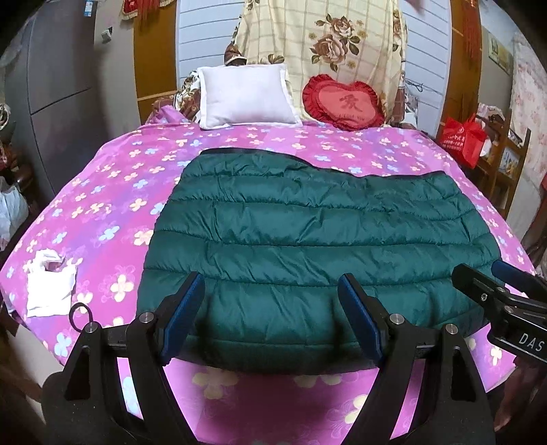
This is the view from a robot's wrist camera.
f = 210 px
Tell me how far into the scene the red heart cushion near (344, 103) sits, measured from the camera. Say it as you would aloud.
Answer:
Nine hundred nine millimetres
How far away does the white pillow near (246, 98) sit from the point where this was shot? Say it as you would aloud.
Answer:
Seven hundred forty-three millimetres
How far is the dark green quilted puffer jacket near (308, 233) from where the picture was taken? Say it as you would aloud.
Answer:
One hundred seventy-eight millimetres
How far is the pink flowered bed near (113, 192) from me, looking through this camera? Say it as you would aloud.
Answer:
Three hundred ninety-one millimetres
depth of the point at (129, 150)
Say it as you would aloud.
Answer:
Five hundred forty-nine millimetres
